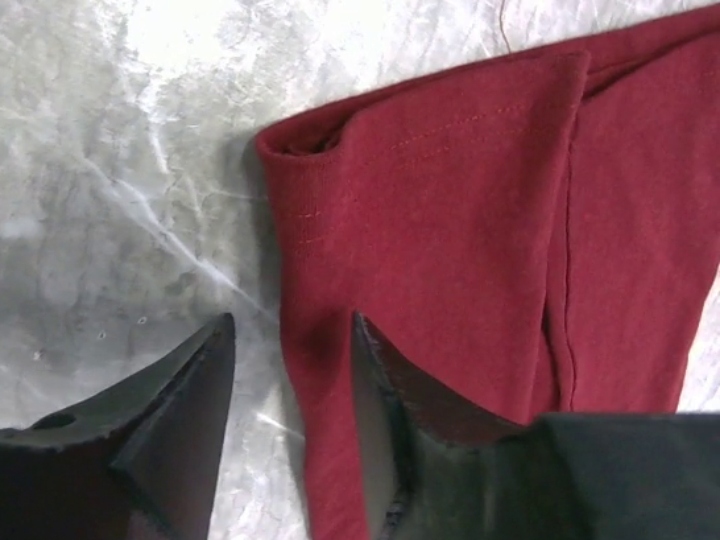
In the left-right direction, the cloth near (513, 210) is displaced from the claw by 0.073 meters to the right.
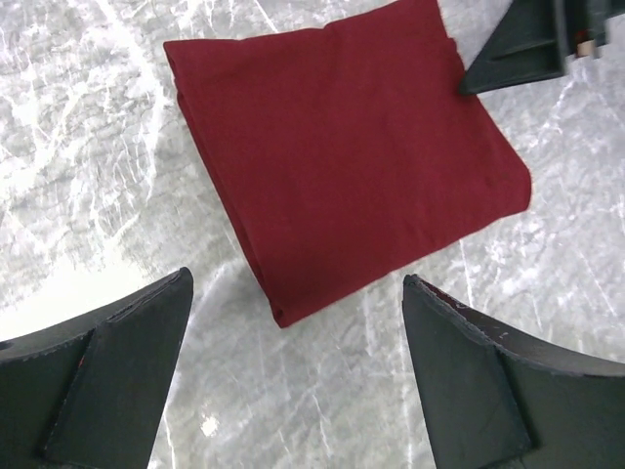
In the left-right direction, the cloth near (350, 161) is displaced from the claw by 0.035 meters to the right.
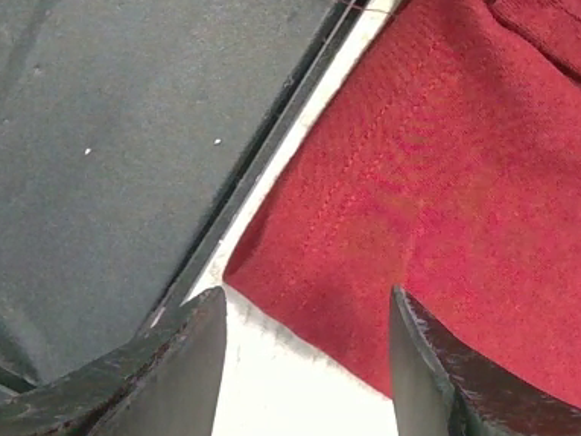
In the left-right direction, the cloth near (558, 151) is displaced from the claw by 0.078 meters to the right.
